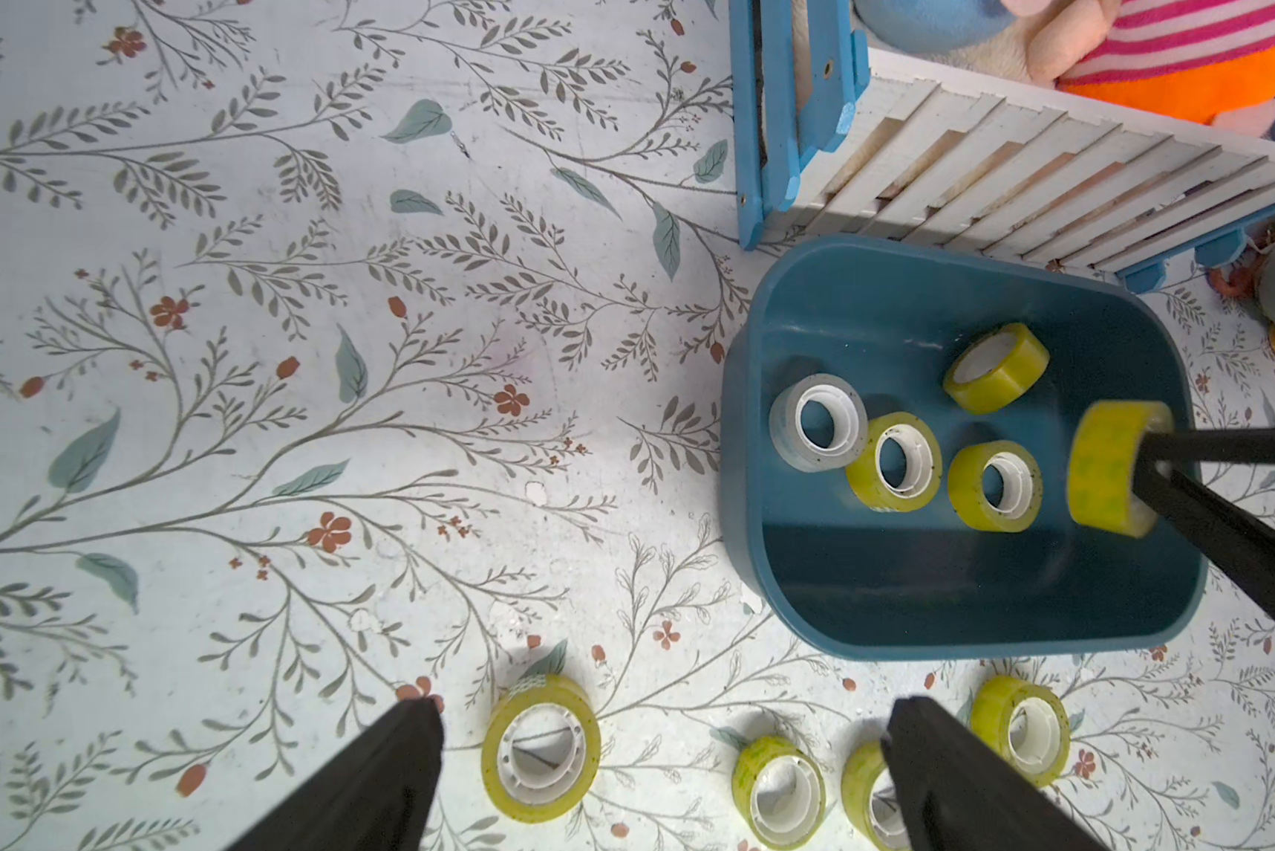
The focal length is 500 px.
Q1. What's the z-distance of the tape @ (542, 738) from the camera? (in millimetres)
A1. 222 millimetres

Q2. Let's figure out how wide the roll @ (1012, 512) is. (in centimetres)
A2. 5.2 centimetres

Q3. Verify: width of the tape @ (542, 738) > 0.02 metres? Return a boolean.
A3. true

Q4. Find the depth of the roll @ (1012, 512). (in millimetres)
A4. 281 millimetres

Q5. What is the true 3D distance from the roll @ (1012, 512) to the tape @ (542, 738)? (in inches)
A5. 10.6 inches

